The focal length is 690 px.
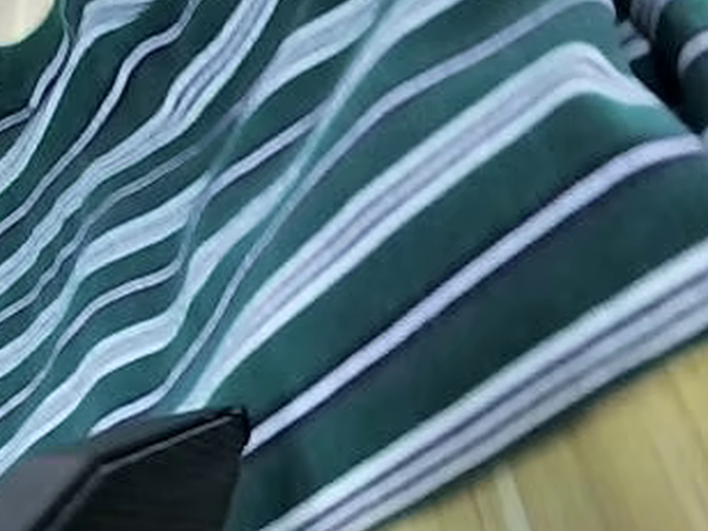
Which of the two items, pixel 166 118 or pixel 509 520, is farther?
pixel 166 118

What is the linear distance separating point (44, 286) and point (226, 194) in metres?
0.08

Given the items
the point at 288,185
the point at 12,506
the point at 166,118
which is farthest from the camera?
the point at 166,118

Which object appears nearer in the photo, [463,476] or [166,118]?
[463,476]

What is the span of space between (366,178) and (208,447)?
53 mm

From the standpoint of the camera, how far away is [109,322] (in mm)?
184

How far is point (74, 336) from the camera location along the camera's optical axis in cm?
19.1

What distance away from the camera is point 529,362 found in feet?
0.33

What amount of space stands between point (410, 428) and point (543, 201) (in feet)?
0.14

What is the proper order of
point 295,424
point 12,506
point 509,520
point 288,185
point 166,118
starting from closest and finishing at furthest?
point 12,506 < point 509,520 < point 295,424 < point 288,185 < point 166,118

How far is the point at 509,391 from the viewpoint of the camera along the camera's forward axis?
3.97 inches

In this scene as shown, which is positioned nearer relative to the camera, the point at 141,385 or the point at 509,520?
the point at 509,520

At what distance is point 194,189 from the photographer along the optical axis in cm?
19.0

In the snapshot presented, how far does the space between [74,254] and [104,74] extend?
0.207ft

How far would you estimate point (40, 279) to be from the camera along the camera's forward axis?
0.747ft

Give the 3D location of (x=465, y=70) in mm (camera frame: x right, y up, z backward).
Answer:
(18, 32, -116)

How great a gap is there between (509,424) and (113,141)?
0.17 metres

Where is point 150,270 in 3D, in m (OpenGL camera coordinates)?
(-0.049, -0.002, -0.185)

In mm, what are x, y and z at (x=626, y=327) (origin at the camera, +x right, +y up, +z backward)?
(38, -8, -93)

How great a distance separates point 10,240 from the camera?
0.829 ft

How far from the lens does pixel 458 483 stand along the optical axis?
0.350 ft

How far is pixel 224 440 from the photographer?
95 millimetres
